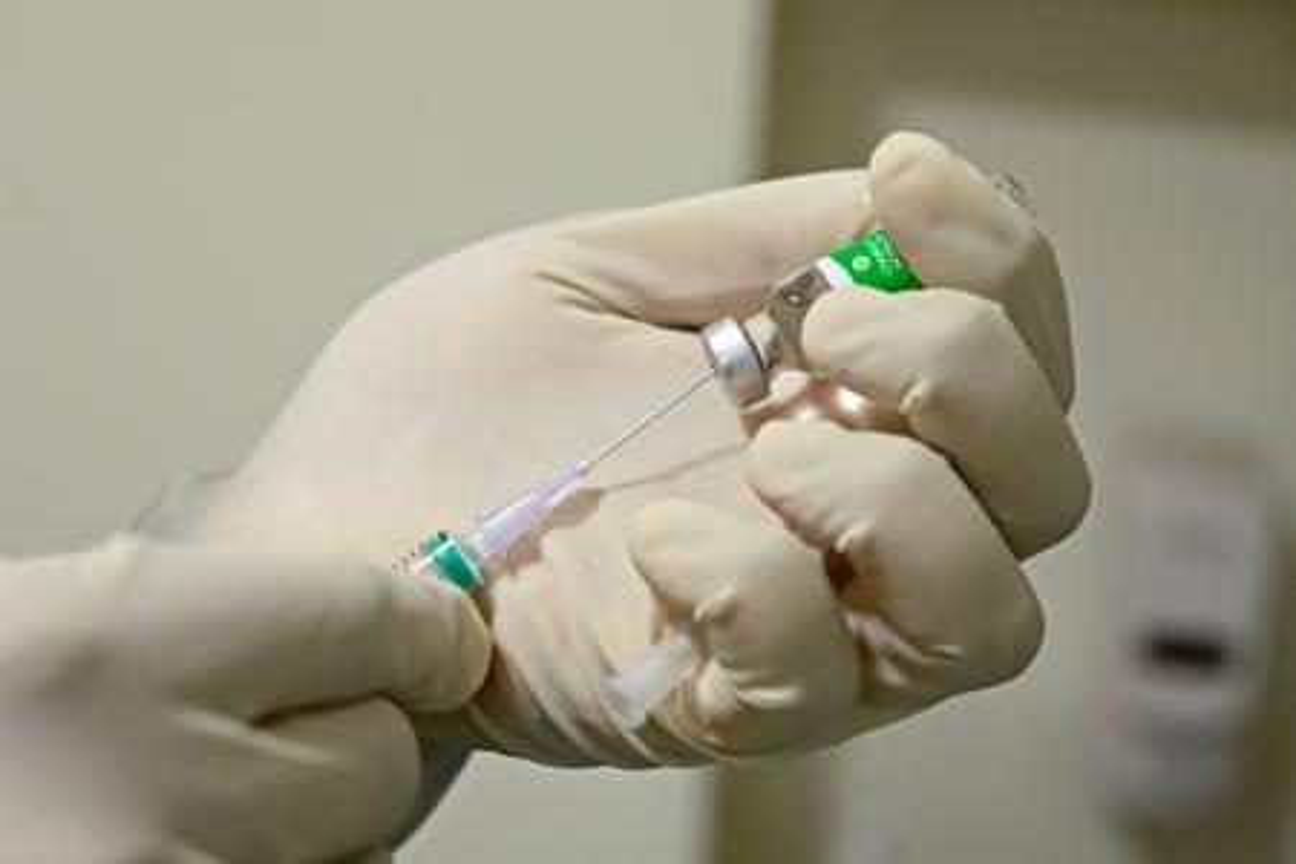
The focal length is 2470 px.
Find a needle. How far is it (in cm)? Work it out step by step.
Location: (646, 421)
Endpoints: (583, 468), (712, 372)
Size in the image = sqrt((712 - 583)^2 + (468 - 372)^2) = 161 px
True size ≈ 2.6 cm
Depth = focal length * true size / size in the image = 2470 * 2.6 / 161 = 39.9 cm
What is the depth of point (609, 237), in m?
0.408
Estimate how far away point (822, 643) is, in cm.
35.2
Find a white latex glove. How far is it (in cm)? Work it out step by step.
Location: (721, 551)
Endpoints: (211, 508), (1067, 439)
Size in the image = sqrt((1067 - 211)^2 + (508 - 439)^2) = 859 px
True size ≈ 13.1 cm
Depth = focal length * true size / size in the image = 2470 * 13.1 / 859 = 37.7 cm
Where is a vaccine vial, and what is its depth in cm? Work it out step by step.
Location: (790, 312)
Endpoints: (715, 375), (894, 243)
Size in the image = sqrt((894 - 715)^2 + (375 - 243)^2) = 222 px
True size ≈ 3.3 cm
Depth = focal length * true size / size in the image = 2470 * 3.3 / 222 = 36.7 cm
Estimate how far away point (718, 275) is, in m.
0.400
